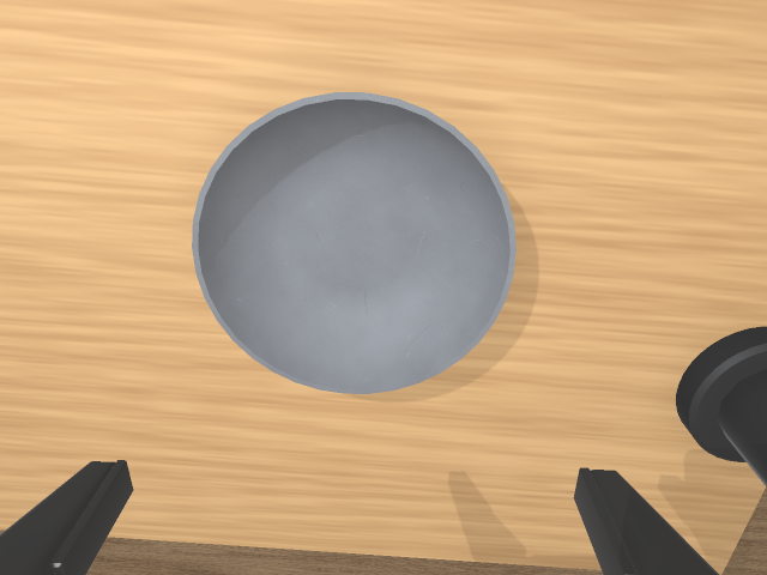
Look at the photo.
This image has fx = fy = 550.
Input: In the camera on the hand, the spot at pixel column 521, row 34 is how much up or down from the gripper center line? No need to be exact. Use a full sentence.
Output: From the hand camera's perspective, the spot at pixel column 521, row 34 is offset from the gripper centerline by 10 centimetres up.
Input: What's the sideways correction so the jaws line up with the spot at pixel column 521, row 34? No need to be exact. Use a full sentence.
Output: The arm's lateral step to align the jaws with the spot at pixel column 521, row 34 is 7 centimetres right.
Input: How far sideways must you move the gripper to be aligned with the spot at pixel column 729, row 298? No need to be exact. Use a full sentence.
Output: The lateral offset of the spot at pixel column 729, row 298 from the gripper fingertips is 21 centimetres right.
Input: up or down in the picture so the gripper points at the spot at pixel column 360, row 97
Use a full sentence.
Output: In image space, the end effector points at the spot at pixel column 360, row 97 after moving up.
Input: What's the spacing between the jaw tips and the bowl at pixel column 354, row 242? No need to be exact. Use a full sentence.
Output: The distance from the fingertips to the bowl is 19 centimetres.
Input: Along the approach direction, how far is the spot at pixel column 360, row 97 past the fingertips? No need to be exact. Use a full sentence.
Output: Ignoring sideways offset, the spot at pixel column 360, row 97 is ahead of the fingertips along the gripper's pointing direction by 15 centimetres.
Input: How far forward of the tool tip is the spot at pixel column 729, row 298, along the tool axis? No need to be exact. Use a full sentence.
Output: Along where the gripper points, the separation between its tips and the spot at pixel column 729, row 298 is 19 centimetres.
